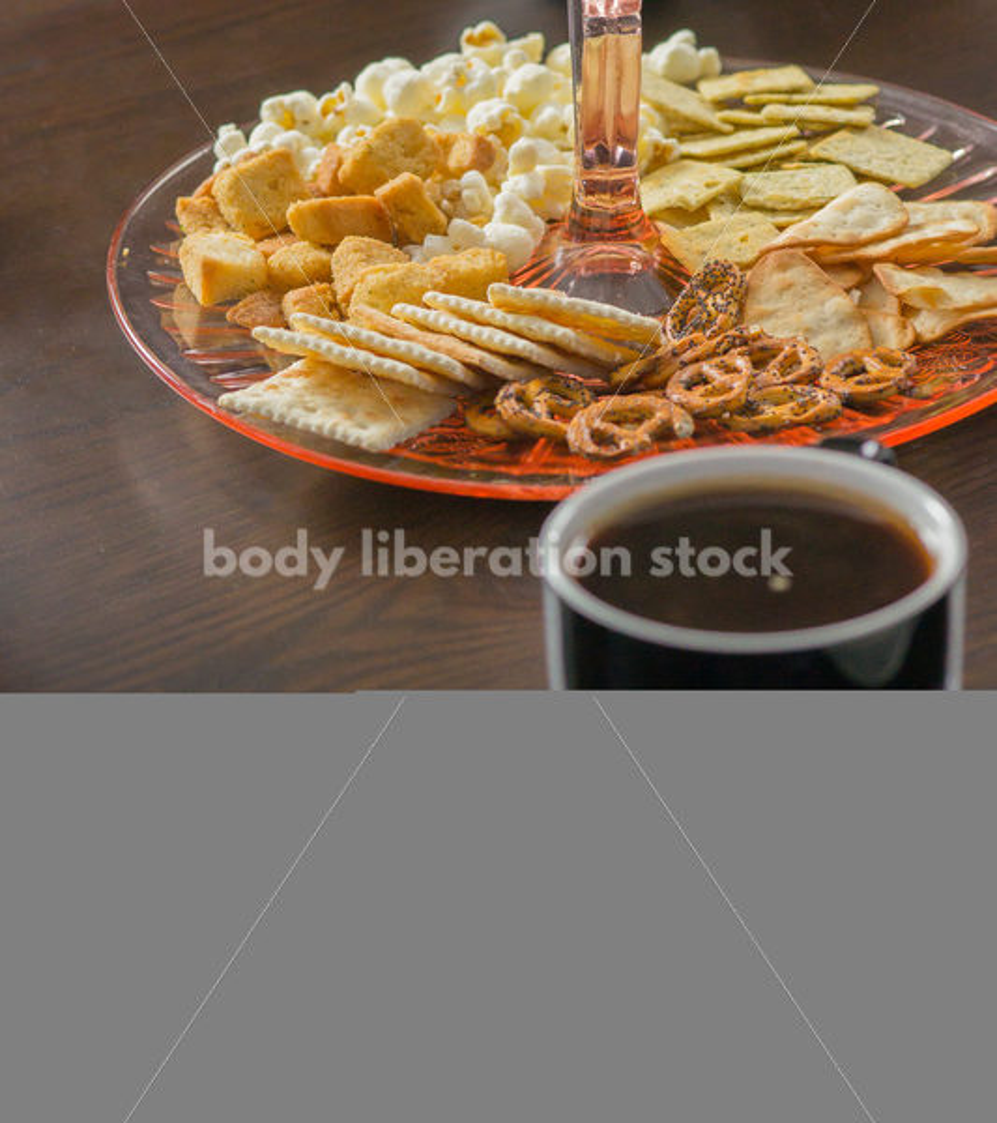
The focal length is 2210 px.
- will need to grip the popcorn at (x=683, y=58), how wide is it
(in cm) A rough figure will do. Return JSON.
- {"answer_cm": 2}
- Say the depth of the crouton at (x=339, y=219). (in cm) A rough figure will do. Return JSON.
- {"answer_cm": 71}
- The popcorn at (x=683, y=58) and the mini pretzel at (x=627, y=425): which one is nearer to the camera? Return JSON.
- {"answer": "mini pretzel"}
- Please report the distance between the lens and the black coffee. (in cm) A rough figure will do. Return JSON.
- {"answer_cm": 45}
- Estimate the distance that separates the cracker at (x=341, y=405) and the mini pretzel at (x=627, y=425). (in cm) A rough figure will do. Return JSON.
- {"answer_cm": 8}
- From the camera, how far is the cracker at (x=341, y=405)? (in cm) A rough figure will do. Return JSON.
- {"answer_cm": 61}
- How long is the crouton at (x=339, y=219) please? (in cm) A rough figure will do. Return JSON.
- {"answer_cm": 3}
